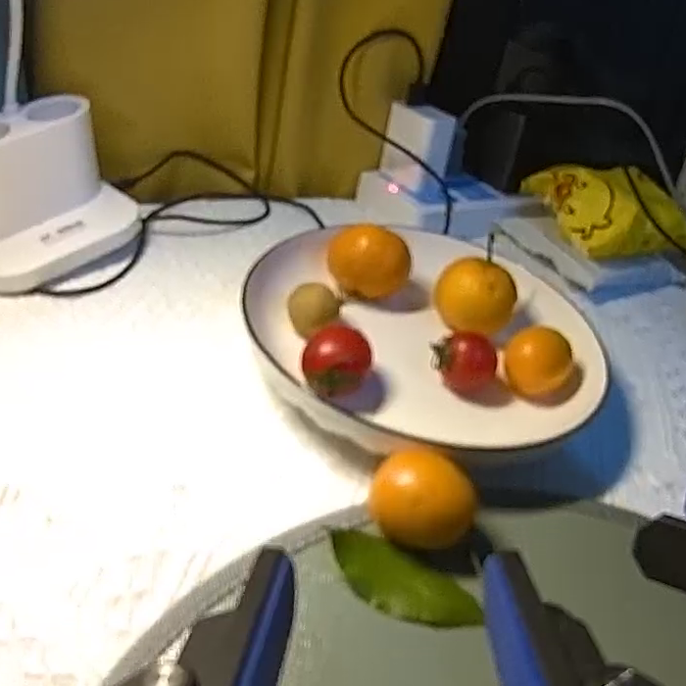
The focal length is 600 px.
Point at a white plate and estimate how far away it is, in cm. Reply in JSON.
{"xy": [402, 403], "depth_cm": 26.4}
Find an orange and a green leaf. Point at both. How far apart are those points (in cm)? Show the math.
Orange: pixel (418, 496), depth ≈ 19.5 cm
Green leaf: pixel (397, 584), depth ≈ 19.6 cm
Difference across the image ≈ 3.1 cm
Depth difference = 19.6 - 19.5 = 0.1 cm
Distance = √(difference across the image² + depth difference²) = √(3.1² + 0.1²) = 3.1 cm
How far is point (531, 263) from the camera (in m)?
0.406
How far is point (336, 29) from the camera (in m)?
0.327
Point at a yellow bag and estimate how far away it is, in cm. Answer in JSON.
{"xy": [598, 209], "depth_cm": 38.2}
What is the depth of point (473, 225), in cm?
41.5
